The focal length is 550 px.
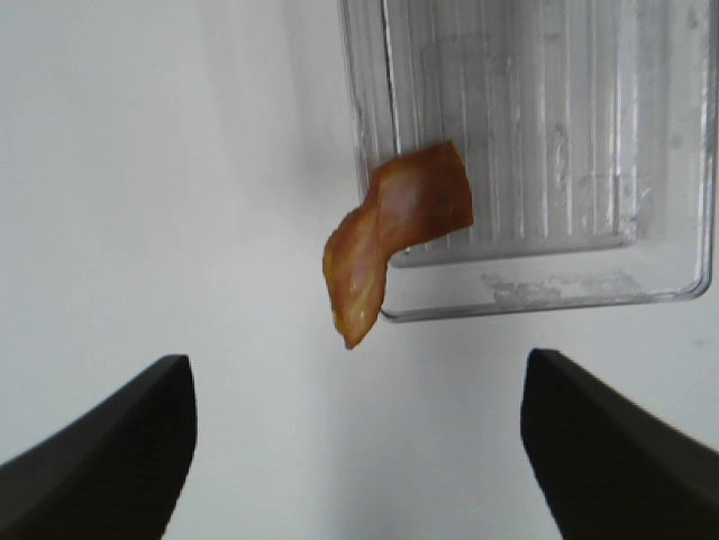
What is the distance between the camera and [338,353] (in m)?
0.286

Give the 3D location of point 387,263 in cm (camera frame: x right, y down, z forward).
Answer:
(1.3, 0.8, 25.0)

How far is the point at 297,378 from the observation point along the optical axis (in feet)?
0.952

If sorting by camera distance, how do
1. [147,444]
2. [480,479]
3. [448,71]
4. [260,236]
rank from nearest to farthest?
[147,444] → [448,71] → [260,236] → [480,479]

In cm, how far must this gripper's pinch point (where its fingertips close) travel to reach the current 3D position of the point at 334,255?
6.3

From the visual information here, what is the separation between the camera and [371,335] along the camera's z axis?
0.926ft

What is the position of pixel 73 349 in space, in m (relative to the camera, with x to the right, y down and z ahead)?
(-0.147, 0.054, 0.289)

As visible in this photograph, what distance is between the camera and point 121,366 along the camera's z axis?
0.953ft

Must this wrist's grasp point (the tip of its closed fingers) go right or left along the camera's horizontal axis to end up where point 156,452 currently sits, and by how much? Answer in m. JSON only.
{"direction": "left", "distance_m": 0.035}

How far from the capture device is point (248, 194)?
0.265 metres

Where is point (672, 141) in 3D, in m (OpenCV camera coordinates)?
(0.143, -0.047, 0.254)

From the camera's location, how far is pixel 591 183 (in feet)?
0.850

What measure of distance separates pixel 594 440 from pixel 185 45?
0.229m

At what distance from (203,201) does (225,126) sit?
0.123 feet

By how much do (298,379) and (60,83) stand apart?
0.181m

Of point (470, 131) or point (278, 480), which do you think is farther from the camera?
point (278, 480)

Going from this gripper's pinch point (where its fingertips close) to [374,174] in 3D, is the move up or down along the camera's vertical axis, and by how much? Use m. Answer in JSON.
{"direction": "up", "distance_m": 0.063}

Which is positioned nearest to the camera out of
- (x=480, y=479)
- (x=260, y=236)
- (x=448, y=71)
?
(x=448, y=71)

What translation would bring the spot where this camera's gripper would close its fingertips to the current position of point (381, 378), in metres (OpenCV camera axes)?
(0.013, 0.038, 0.168)

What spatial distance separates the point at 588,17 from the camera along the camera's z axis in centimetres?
24.1

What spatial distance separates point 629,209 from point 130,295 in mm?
246

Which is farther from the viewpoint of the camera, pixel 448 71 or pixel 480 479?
pixel 480 479

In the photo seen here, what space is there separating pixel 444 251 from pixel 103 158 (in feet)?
0.549

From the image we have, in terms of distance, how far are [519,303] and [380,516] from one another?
0.474ft

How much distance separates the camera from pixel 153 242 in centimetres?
27.2

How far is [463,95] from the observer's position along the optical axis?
25.1 centimetres
